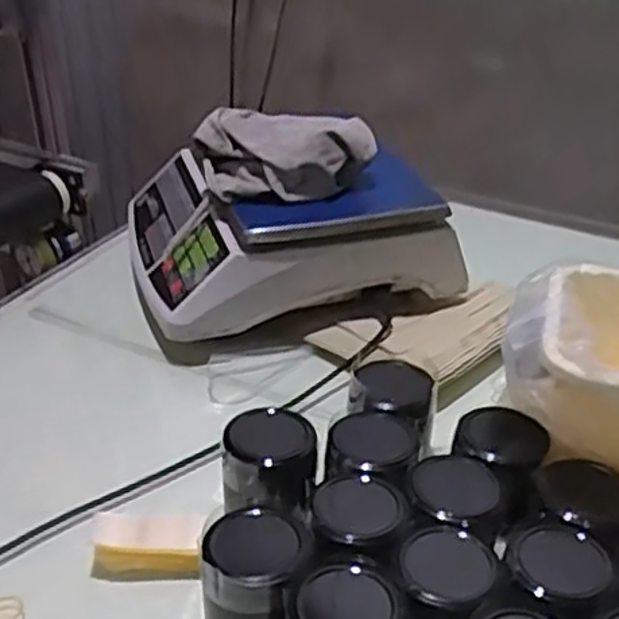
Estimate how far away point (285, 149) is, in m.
0.742
